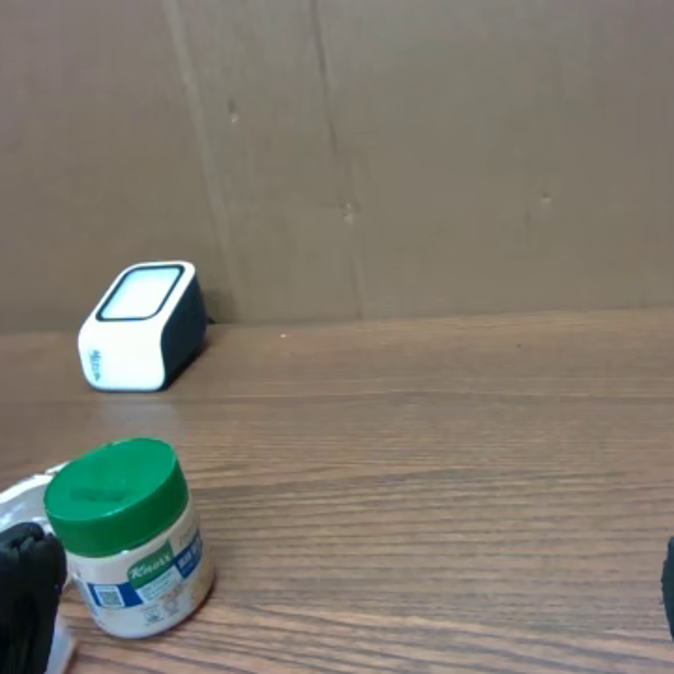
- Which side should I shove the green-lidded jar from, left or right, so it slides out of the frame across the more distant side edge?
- Left
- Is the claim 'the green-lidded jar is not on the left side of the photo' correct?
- No
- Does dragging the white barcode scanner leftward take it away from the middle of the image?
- Yes
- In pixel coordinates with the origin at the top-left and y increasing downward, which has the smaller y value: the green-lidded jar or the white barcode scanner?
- The white barcode scanner
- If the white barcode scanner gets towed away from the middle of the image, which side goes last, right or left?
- Right
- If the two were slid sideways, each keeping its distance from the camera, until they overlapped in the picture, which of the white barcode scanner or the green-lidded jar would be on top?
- The green-lidded jar
